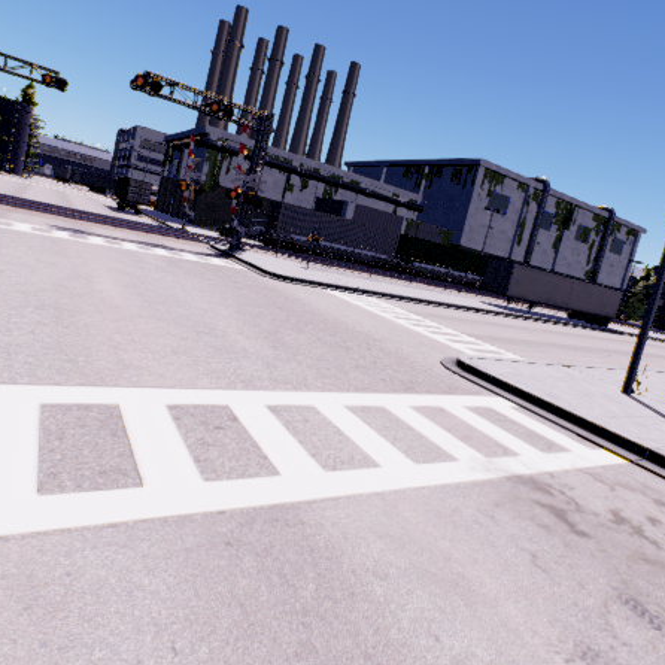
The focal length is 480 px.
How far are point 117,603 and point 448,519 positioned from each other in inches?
129

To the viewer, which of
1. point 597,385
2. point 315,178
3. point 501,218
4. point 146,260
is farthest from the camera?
point 501,218

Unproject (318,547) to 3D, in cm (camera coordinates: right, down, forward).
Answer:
(-12, 183, 434)

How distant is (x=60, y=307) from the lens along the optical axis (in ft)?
31.5

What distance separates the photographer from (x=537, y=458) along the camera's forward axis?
25.1 feet

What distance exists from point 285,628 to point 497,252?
64934mm

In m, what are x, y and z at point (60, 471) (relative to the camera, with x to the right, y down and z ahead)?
(-2.46, 1.23, 4.52)

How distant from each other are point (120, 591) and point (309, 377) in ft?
18.6

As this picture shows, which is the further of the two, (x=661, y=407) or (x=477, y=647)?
(x=661, y=407)

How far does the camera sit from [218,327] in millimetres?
11057

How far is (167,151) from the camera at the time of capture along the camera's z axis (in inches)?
2592

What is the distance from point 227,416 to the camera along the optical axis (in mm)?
6488

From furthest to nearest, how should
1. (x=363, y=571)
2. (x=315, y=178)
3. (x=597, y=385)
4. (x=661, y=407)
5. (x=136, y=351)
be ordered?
(x=315, y=178) > (x=597, y=385) > (x=661, y=407) > (x=136, y=351) > (x=363, y=571)

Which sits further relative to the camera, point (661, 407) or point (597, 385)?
point (597, 385)

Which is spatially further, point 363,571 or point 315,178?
point 315,178

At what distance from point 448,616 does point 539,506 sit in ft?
8.94

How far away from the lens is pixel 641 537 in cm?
591

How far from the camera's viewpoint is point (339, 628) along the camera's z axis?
3554 millimetres

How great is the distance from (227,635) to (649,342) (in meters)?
47.6

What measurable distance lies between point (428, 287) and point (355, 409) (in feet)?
112

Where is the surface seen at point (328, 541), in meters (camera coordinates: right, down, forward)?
(-0.03, 1.83, 4.45)

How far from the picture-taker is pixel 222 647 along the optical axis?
320 cm

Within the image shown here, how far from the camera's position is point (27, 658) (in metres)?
2.86
